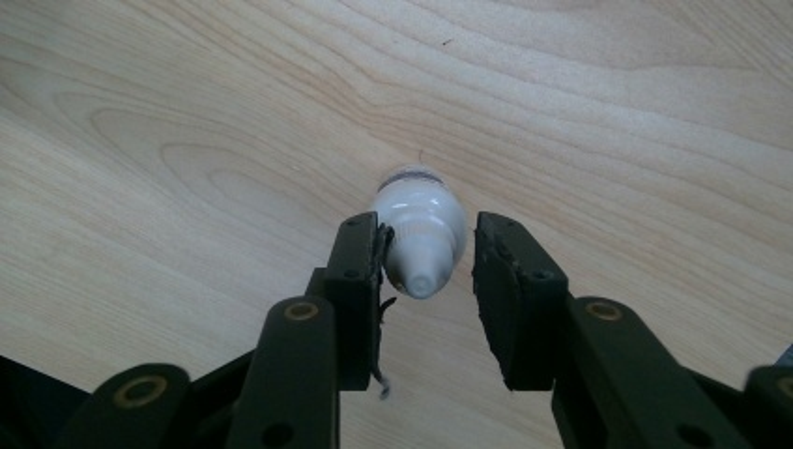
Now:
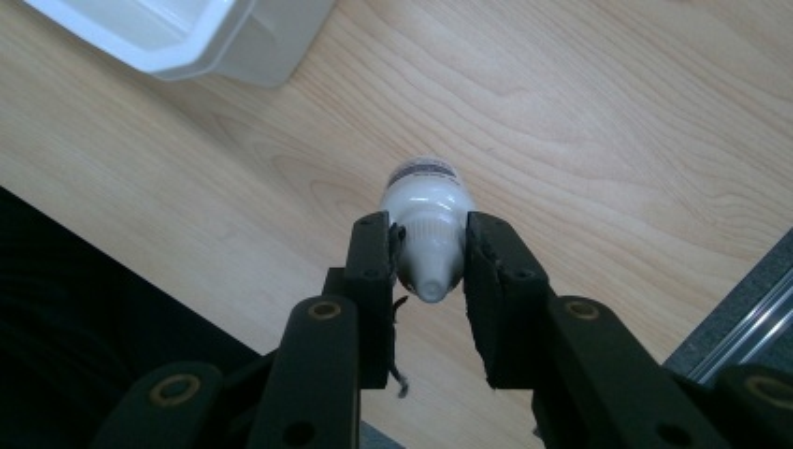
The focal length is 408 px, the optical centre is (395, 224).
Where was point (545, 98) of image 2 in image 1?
out of view
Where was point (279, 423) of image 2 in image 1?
on the gripper
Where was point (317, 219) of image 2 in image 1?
[184, 207]
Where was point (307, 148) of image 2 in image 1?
[140, 90]
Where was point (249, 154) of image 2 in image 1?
[50, 114]
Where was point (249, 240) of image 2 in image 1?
[90, 254]
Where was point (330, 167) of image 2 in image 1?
[184, 117]
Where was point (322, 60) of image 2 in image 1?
out of view
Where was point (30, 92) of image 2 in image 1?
out of view
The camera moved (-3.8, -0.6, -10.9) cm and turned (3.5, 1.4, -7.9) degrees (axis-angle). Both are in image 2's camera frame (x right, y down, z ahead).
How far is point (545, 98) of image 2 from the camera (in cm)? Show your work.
In image 1: out of view, so can't triangulate
Depth by eye ≈ 25.4 cm
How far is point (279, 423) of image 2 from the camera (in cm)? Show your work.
In image 1: it moves with the camera, so can't triangulate
Depth by eye ≈ 4.9 cm
